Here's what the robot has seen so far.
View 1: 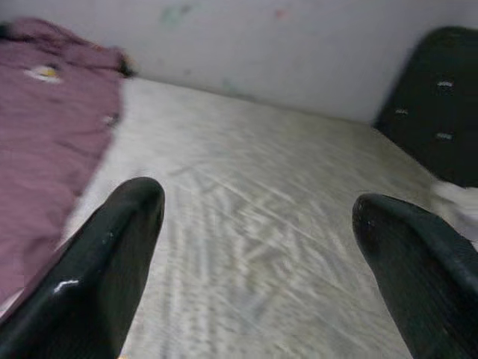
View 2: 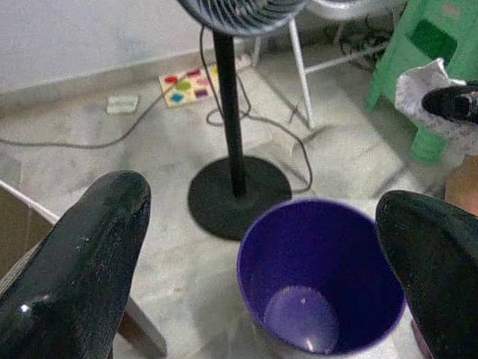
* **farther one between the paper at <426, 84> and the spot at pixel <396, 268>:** The paper at <426, 84>
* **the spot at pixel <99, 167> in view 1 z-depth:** 69 cm
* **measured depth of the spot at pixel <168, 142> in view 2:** 113 cm
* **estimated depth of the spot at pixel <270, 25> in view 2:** 54 cm
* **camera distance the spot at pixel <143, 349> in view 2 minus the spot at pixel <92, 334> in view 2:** 63 cm
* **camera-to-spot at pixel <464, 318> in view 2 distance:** 7 cm
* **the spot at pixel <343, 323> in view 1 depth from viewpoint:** 52 cm
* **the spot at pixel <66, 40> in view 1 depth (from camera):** 107 cm
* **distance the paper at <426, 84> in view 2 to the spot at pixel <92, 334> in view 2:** 31 cm
